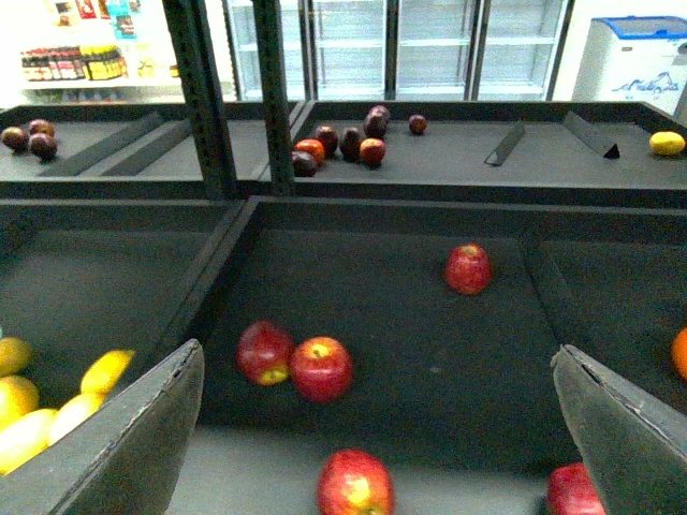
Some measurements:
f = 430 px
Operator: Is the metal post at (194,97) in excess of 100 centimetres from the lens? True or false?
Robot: False.
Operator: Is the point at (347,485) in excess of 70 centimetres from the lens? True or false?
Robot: False.
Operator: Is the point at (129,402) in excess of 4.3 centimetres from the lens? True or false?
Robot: True.
